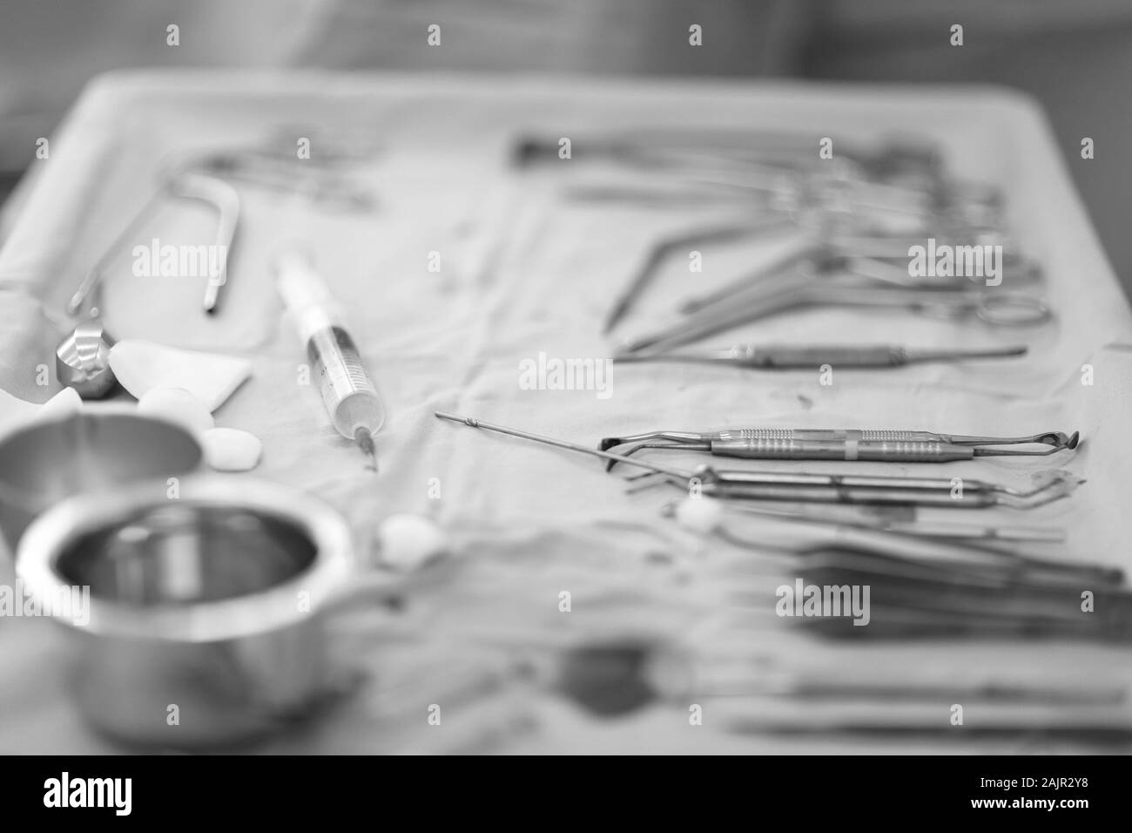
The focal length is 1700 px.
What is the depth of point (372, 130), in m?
0.90
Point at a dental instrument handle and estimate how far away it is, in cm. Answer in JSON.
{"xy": [852, 356], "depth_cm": 69.9}
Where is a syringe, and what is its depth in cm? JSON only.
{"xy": [329, 351], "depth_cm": 67.6}
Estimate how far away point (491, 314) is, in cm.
74.2
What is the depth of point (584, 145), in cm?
88.9
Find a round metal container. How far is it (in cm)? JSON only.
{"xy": [192, 606], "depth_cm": 52.5}
